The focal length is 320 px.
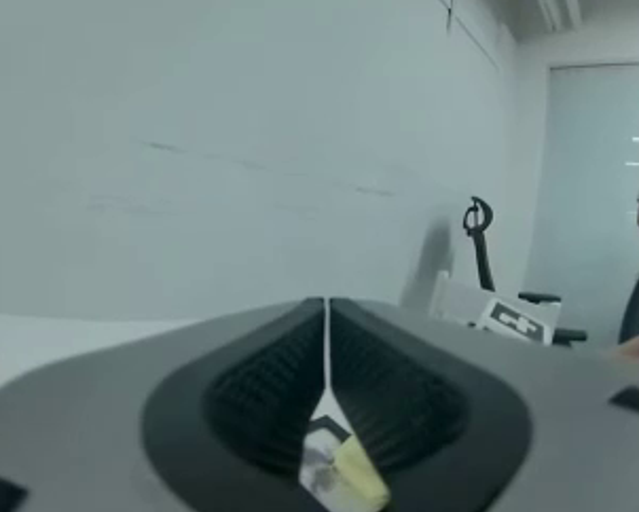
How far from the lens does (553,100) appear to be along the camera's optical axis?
1958 millimetres

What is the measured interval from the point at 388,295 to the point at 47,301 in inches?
49.82

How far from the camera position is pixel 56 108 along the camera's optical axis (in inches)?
20.27

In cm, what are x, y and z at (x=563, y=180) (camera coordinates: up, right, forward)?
(44.2, 184.1, 202.0)

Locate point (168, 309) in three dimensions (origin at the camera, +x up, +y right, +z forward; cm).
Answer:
(-15.8, -39.4, 84.3)

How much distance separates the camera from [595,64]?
5.468ft

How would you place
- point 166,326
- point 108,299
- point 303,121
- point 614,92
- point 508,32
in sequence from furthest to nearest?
point 508,32
point 614,92
point 303,121
point 108,299
point 166,326

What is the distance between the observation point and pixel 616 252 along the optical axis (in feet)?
5.998

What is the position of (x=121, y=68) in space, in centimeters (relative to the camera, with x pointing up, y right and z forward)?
(38.3, -45.4, 56.3)

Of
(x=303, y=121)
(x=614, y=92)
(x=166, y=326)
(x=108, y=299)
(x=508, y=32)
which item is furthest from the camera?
(x=508, y=32)

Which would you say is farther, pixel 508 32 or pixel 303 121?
pixel 508 32

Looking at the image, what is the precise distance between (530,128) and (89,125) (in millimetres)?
2767

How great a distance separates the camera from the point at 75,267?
2.160ft

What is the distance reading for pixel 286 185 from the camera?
963 millimetres

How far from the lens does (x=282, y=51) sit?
79.7 centimetres

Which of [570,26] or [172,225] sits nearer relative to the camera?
[172,225]

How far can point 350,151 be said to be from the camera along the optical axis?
1.095 meters

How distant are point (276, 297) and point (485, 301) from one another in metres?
0.640

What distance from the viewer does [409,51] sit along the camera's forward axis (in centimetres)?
116.3

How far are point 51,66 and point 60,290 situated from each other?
0.493m

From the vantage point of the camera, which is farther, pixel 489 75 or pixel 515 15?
pixel 515 15

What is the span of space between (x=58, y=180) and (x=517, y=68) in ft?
9.957

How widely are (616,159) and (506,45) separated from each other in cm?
123.3
